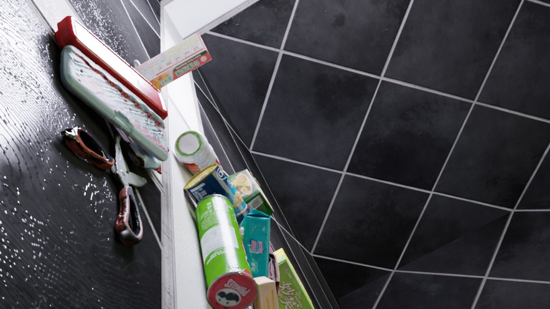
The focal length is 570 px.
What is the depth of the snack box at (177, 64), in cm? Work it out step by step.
Edges: (145, 78), (205, 44)
Actual span: about 13.2 cm
Span in pixels = sqrt((205 - 145)^2 + (78 - 44)^2) = 69 px
Distance = focal length * actual span / span in pixels = 570 * 13.2 / 69 = 109.0 cm
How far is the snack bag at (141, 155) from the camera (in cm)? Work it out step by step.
Edges: (126, 147), (161, 173)
Actual span: about 6.3 cm
Span in pixels = sqrt((161 - 126)^2 + (173 - 147)^2) = 44 px
Distance = focal length * actual span / span in pixels = 570 * 6.3 / 44 = 81.6 cm
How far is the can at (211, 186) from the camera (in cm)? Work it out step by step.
Edges: (202, 169), (239, 222)
Actual span: about 11.8 cm
Span in pixels = sqrt((239 - 202)^2 + (222 - 169)^2) = 65 px
Distance = focal length * actual span / span in pixels = 570 * 11.8 / 65 = 103.5 cm
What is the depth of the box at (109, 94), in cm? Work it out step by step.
Edges: (65, 17), (165, 160)
Actual span: about 24.4 cm
Span in pixels = sqrt((165 - 65)^2 + (160 - 17)^2) = 174 px
Distance = focal length * actual span / span in pixels = 570 * 24.4 / 174 = 79.9 cm
